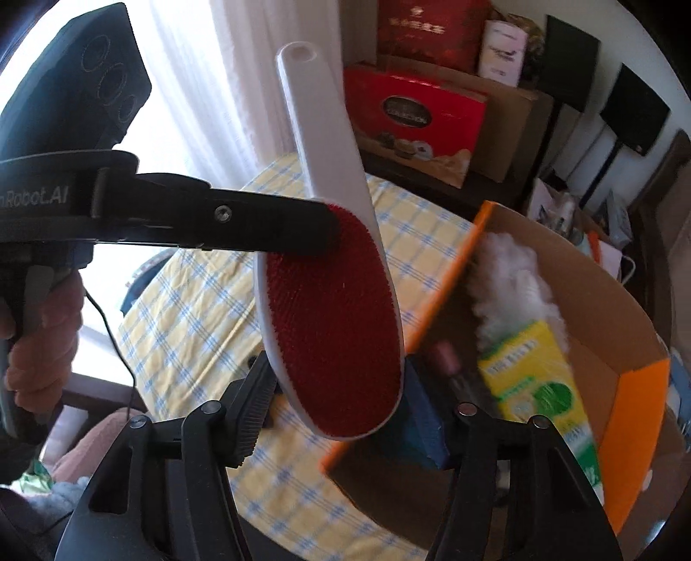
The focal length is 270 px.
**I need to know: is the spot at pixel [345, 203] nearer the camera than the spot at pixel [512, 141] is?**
yep

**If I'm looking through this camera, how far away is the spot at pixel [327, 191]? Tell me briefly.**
From where the picture was taken, the spot at pixel [327, 191] is about 10.7 cm away.

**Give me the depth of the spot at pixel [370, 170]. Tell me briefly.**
In this image, the depth of the spot at pixel [370, 170] is roughly 59.4 cm.

